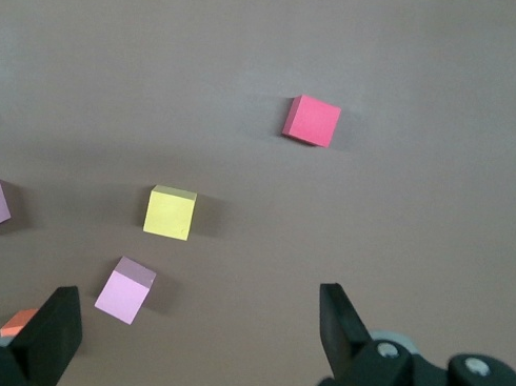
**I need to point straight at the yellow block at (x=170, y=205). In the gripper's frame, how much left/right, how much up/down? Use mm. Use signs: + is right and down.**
(-66, 77)

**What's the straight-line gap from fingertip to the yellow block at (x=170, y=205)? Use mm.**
415

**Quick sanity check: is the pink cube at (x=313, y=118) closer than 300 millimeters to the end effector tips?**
No.

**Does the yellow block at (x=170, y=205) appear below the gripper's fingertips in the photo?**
No.

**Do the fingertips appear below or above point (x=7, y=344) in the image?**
Above.

